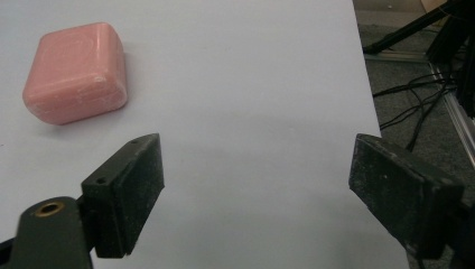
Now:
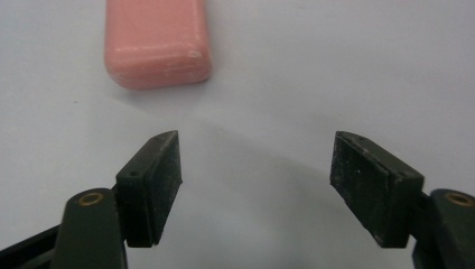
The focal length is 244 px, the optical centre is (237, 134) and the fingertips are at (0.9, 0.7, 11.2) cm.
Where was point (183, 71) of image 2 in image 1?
[94, 96]
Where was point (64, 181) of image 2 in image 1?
out of view
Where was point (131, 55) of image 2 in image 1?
[46, 89]
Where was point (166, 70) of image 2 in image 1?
[78, 96]
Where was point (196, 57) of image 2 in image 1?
[101, 81]
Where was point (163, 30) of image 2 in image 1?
[75, 67]
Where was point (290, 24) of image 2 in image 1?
[196, 59]
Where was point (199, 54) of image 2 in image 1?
[104, 78]
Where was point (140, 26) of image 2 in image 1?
[57, 68]
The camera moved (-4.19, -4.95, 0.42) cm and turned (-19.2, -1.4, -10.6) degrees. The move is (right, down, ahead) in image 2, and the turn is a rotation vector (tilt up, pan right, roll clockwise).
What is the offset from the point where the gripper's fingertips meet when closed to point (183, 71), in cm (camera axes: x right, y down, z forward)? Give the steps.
Same point in image 1: (94, 96)
Lens distortion: small
Without the rotation = (94, 96) rotated by (19.2, 1.4, 10.6) degrees = (101, -24)
Disparity in y = -24 - 71 = -95 px
Pixels from centre = -24 - 134 = -158 px
Depth = (focal length × move down - pixels from centre × move ahead) / disparity = (244 × (-4.95) - (-158) × 0.42) / (-95) = (-1207.8 - (-66.36)) / (-95) = -1141.44 / (-95) = 12.0 cm
Right of the camera = (x - centre x) × depth / focal length = (183 - 237) × 12.0 / 244 = -2.7 cm
Down from the camera = (y - centre y) × depth / focal length = (71 - 134) × 12.0 / 244 = -3.1 cm
Offset = (right, down, depth) - fingertips = (-2.7, -3.1, 12.0) - (0.9, 0.7, 11.2) = (-3.6, -3.8, 0.8) cm
Would closing now pinch that exact spot? no
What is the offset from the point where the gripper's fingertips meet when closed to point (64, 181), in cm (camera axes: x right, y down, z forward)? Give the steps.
Same point in image 1: out of view, so can't triangulate
Depth by eye ≈ 12.1 cm
Right of the camera = (x - centre x) × depth / focal length = (64 - 237) × 12.1 / 244 = -8.6 cm
Down from the camera = (y - centre y) × depth / focal length = (181 - 134) × 12.1 / 244 = 2.3 cm
Offset = (right, down, depth) - fingertips = (-8.6, 2.3, 12.1) - (0.9, 0.7, 11.2) = (-9.5, 1.6, 0.9) cm
Would closing now pinch that exact spot? no
